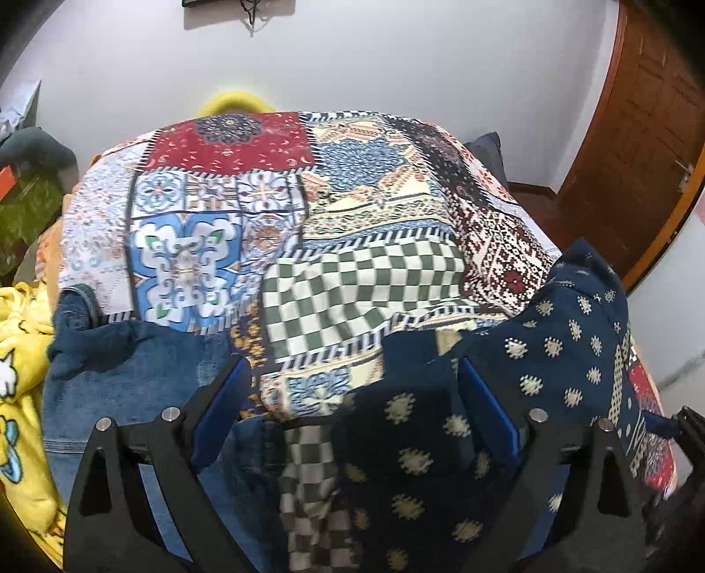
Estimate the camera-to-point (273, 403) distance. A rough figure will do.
Looks like 18 centimeters.

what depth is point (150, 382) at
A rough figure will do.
Maybe 19 centimeters.

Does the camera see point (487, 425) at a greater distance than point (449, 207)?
No.

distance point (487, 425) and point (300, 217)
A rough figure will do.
Estimated: 28 centimeters.

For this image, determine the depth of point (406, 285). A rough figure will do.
Somewhere near 23 centimeters.

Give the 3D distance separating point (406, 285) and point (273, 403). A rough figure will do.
Roughly 15 centimeters.

